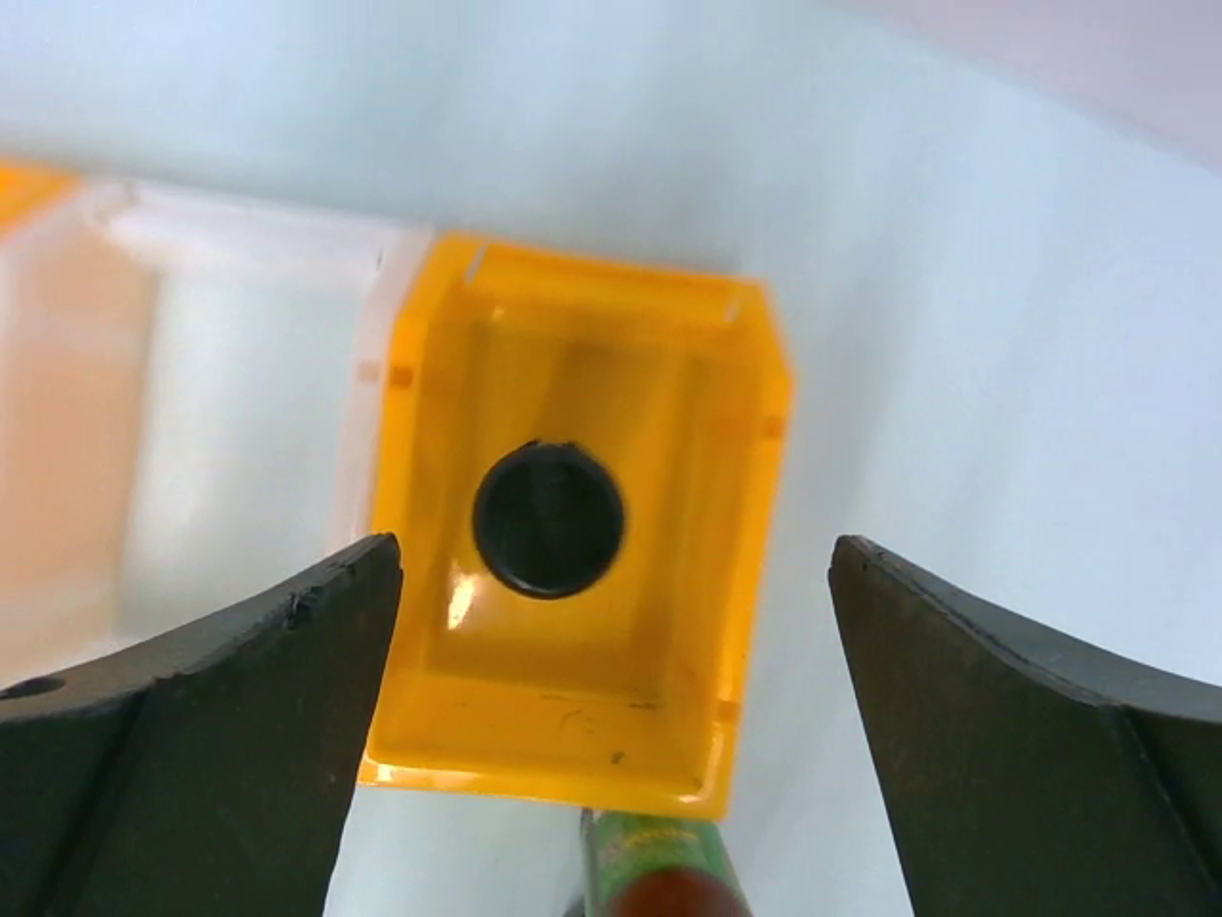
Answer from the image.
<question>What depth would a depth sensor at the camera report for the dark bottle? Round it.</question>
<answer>Around 23 cm.</answer>
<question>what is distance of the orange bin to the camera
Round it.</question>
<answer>Around 30 cm.</answer>
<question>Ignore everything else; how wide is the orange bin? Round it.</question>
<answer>Around 12 cm.</answer>
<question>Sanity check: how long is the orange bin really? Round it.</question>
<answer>Around 18 cm.</answer>
